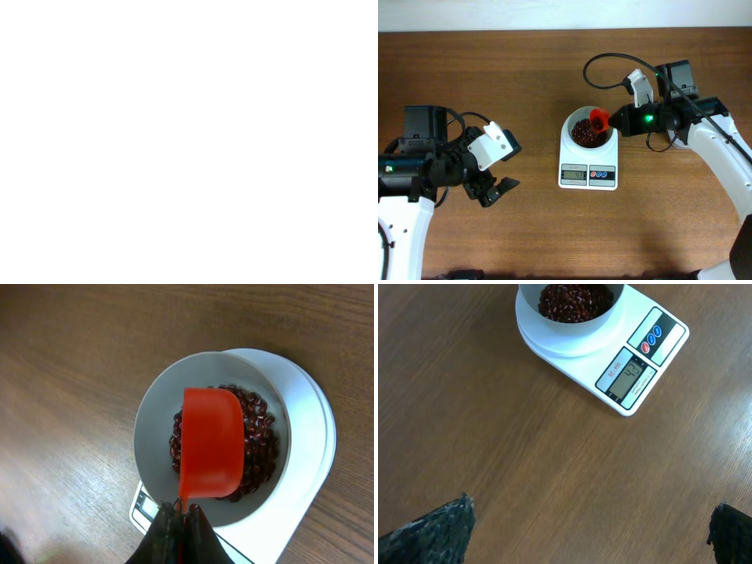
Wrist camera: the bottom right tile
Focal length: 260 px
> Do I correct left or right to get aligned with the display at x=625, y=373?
Right.
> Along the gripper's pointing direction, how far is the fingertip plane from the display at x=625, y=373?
Around 25.5 centimetres.
